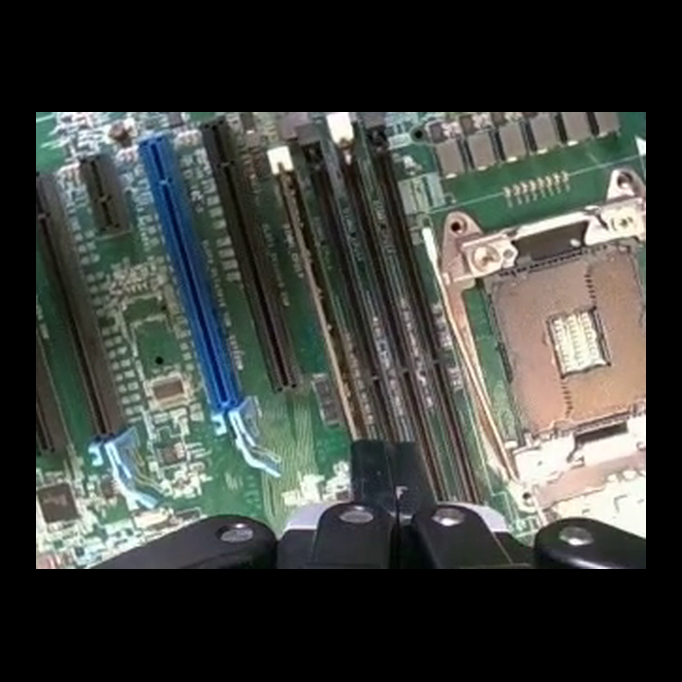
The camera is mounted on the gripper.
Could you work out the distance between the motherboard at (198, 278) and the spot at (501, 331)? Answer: My estimate is 10.0cm.
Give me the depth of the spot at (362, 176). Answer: About 23.9cm from the camera.
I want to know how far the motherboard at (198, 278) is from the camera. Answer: Approximately 23.5cm.
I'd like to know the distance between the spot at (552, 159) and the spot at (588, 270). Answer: They're about 3.8cm apart.
